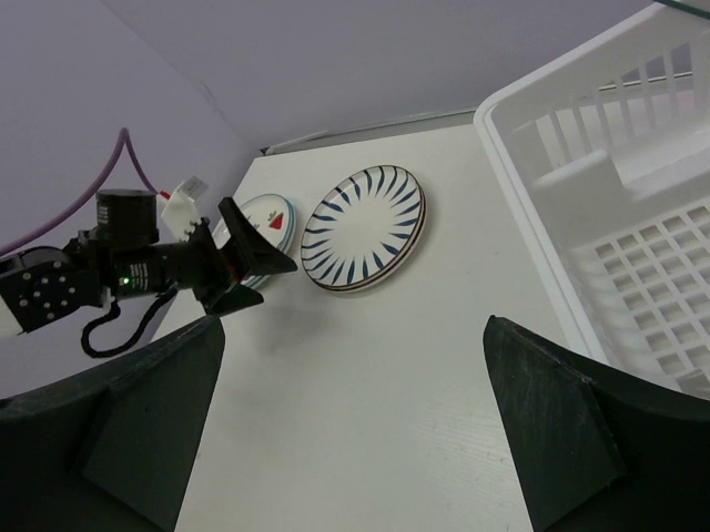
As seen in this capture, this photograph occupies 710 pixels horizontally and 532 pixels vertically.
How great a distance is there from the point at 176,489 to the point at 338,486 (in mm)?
377

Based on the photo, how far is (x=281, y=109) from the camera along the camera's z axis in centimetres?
85.0

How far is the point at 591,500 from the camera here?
0.081 m

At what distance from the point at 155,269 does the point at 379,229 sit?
0.292 meters

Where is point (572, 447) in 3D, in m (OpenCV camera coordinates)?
(0.045, 0.037, 0.087)

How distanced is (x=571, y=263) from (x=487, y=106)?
0.169 metres

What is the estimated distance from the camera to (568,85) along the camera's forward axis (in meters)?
0.393

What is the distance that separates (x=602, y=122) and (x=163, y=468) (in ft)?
1.528

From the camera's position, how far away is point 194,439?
4.88 inches

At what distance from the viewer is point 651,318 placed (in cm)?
36.2

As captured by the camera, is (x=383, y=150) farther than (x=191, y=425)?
Yes

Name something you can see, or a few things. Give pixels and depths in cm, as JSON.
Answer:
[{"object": "dish rack", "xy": [621, 222], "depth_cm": 40.5}]

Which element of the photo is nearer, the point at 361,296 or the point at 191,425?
the point at 191,425

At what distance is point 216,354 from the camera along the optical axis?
144mm

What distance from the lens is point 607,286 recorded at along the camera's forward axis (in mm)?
393

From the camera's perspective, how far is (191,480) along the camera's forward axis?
1.869 feet

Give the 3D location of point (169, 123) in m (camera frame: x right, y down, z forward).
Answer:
(-0.357, -0.276, 0.853)
